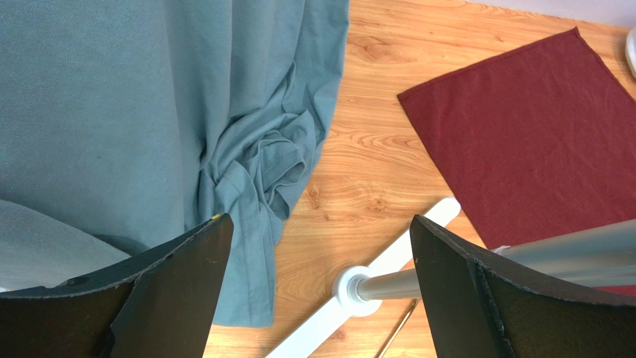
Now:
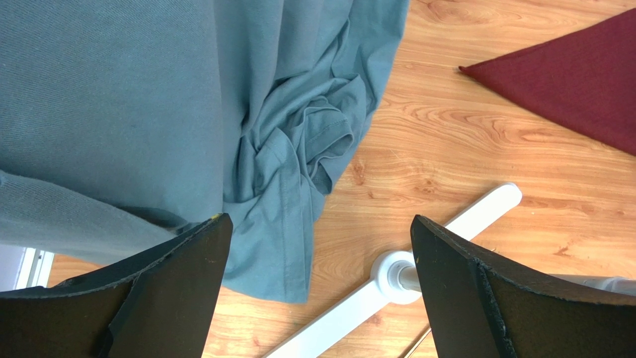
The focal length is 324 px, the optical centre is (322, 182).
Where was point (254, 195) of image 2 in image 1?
hidden
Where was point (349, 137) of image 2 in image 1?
[301, 165]
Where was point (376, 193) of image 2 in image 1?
[332, 215]
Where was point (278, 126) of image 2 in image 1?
[235, 159]
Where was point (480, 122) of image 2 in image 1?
[419, 145]
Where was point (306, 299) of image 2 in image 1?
[271, 321]
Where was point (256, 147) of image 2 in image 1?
[215, 179]
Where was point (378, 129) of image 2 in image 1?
[329, 156]
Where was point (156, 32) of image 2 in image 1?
[120, 77]
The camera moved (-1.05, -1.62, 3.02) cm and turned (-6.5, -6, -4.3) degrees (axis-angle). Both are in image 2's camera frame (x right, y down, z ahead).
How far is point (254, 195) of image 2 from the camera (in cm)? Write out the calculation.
Same point in image 1: hidden, so can't triangulate
Depth by eye: about 35.4 cm
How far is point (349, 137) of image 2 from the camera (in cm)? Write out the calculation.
Same point in image 1: (301, 165)
Lens distortion: small
With the camera's turn undone = (301, 165) rotated by (6.5, 6, 4.3) degrees = (338, 128)
Parallax in x = 338 - 349 = -11 px
Pixels from centre = 338 - 322 = 16 px
Depth = (focal length * move right - pixels from centre * move ahead) / parallax = (324 * (-1.05) - 16 * 3.02) / (-11) = (-340.2 - 48.32) / (-11) = -388.52 / (-11) = 35.3 cm
